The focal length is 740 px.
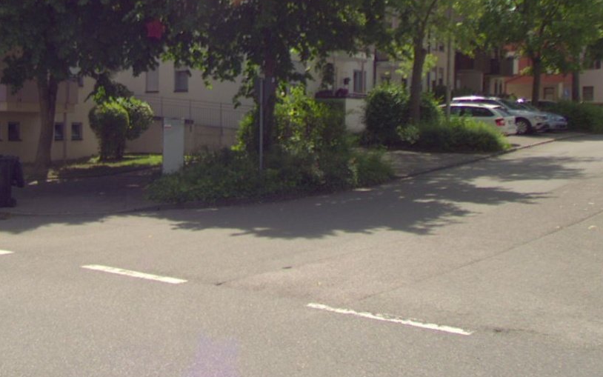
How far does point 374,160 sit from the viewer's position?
796 inches

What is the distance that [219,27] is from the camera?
21.5 meters

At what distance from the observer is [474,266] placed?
30.7 ft

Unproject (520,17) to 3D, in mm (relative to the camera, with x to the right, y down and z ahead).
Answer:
(10198, -8013, 37882)

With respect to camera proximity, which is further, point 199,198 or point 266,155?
point 266,155

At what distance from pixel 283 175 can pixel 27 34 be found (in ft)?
22.0

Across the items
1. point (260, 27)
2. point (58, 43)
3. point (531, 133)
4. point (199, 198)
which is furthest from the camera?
point (531, 133)

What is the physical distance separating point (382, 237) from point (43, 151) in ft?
41.7

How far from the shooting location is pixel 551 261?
9670mm

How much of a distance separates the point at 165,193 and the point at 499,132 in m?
17.2

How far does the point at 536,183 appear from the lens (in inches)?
729

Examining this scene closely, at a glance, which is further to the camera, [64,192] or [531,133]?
[531,133]

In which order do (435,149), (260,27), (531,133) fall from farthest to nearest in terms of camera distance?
(531,133)
(435,149)
(260,27)

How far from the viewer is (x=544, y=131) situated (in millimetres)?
36937

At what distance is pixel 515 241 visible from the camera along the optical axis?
11.1m

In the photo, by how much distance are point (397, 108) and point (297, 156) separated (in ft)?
34.4

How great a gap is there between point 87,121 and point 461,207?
13683 mm

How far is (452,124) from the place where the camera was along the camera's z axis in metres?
27.5

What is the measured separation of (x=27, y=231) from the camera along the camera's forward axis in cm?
1240

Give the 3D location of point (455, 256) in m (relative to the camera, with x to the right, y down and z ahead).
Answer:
(1.86, 0.81, 9.98)

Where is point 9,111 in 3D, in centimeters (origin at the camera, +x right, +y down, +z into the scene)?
(-885, -223, 2128)

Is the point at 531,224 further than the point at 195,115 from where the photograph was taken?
No

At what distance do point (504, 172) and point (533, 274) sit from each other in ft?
40.9
